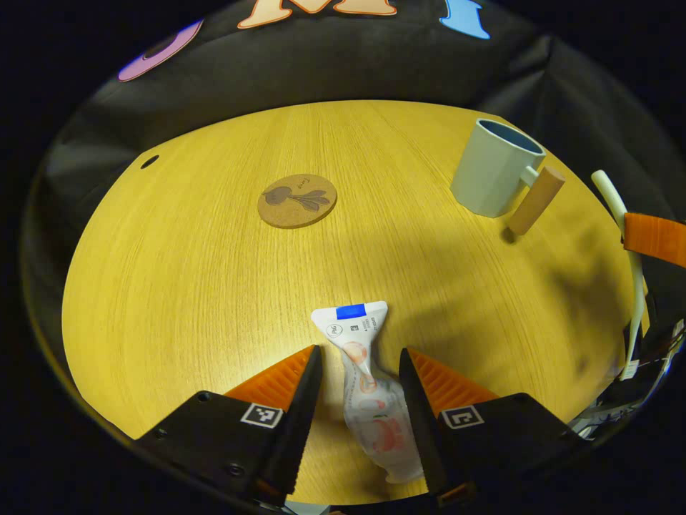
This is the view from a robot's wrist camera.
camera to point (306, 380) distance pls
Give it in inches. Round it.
Around 4 in
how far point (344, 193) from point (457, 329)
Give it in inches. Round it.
Around 7 in
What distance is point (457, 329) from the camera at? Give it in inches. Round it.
Around 6 in
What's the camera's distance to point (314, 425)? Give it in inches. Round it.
Around 4 in
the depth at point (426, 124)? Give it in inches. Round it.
Around 14 in
